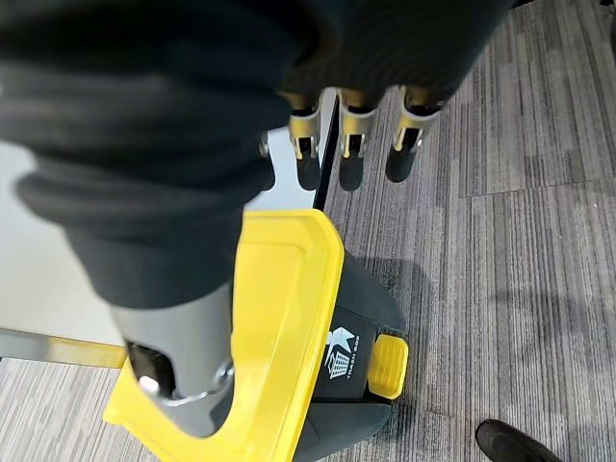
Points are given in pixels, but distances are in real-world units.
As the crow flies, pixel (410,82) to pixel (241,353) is 32.1 cm.
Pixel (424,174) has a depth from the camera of 74.6 cm.
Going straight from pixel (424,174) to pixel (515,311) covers 35.9 cm.
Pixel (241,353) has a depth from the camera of 33.8 cm.
